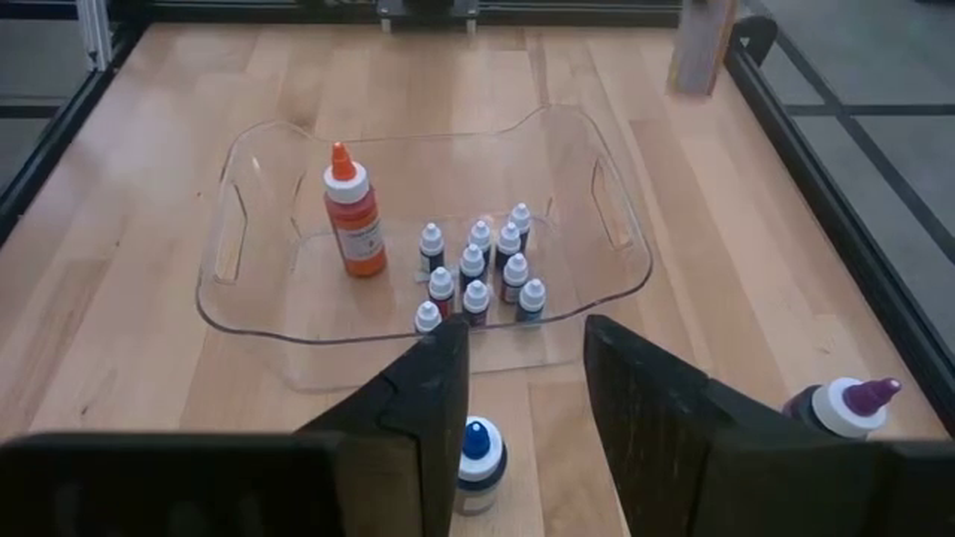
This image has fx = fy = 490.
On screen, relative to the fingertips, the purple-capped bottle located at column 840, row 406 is lower.
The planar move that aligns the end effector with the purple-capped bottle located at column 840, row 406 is 180 millimeters to the right and 101 millimeters down.
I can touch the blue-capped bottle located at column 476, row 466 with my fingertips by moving 11 millimeters to the left, 113 millimeters down and 87 millimeters forward.
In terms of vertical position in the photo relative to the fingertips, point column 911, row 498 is further down.
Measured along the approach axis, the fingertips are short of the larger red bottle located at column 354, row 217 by 229 millimeters.
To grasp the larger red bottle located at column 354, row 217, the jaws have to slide left.
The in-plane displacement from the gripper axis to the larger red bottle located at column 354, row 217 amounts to 96 millimeters to the left and 28 millimeters down.
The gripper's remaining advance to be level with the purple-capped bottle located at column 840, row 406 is 116 millimeters.
